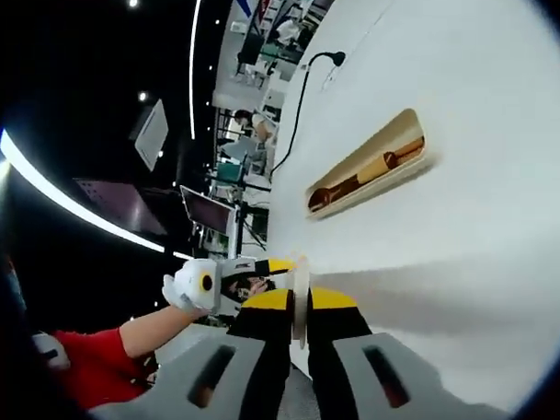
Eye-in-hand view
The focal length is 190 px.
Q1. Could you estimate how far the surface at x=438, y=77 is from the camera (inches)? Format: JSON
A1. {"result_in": 4.1}

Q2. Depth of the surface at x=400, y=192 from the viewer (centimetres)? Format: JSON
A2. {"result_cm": 15.9}

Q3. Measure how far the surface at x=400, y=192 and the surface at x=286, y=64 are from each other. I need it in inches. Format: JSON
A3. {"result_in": 186.8}

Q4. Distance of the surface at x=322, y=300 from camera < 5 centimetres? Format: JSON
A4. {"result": false}

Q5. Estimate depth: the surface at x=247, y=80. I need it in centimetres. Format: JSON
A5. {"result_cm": 513.2}

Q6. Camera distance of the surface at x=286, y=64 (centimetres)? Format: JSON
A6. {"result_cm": 354.6}

